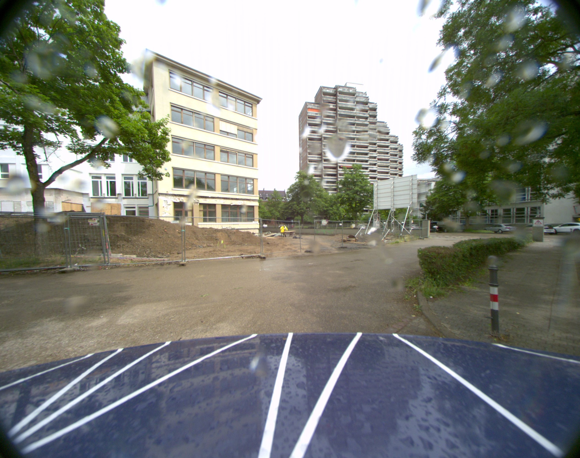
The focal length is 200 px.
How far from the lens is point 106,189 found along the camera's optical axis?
27.6 meters

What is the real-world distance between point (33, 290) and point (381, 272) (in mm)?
10627

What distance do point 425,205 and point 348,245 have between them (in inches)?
1806

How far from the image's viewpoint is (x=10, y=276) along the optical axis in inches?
265

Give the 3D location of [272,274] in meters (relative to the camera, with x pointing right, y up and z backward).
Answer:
(-0.66, -1.55, -7.28)

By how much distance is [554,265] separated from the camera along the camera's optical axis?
7221 millimetres

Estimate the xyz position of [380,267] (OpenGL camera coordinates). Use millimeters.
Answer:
(3754, -1518, -8549)

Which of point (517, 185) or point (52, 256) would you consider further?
point (517, 185)

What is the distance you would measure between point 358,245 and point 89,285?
16563 millimetres

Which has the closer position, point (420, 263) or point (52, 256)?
point (420, 263)

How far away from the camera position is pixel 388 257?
11.1 metres

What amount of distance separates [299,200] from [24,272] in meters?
37.5

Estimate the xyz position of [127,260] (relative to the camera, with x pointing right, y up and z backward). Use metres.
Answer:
(-7.59, -1.35, -9.43)

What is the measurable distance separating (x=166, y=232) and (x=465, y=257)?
51.0 feet

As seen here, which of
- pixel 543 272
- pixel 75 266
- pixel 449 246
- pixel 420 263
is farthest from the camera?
pixel 449 246

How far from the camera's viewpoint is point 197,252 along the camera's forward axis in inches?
503

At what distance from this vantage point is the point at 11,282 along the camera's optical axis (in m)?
6.32

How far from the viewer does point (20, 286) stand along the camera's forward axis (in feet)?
19.3

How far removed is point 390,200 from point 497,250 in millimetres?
16953

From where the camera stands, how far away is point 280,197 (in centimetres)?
5186

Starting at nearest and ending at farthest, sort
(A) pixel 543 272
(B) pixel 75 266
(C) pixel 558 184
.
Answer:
(A) pixel 543 272 < (B) pixel 75 266 < (C) pixel 558 184

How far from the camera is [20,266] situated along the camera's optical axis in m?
7.31

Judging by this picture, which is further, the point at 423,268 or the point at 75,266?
the point at 75,266
